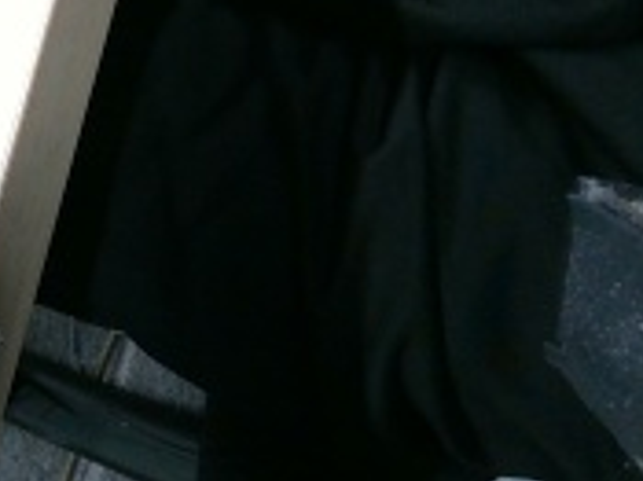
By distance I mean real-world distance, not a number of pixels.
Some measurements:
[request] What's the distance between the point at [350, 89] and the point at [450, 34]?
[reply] 2.8 cm
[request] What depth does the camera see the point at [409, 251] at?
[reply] 19.4 cm
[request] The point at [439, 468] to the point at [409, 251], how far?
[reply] 5.2 cm
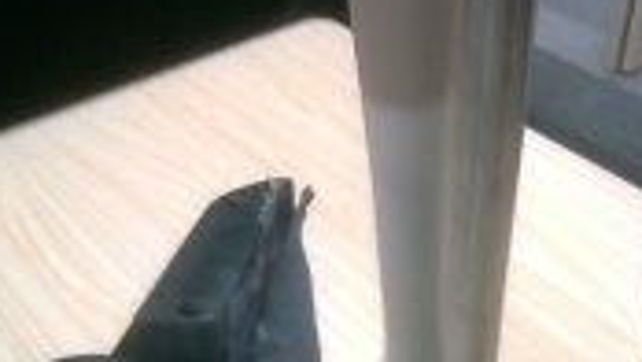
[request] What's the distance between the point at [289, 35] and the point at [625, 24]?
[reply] 152.5 cm
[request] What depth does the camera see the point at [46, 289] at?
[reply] 50.4 cm
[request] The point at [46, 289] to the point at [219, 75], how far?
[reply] 25.9 cm
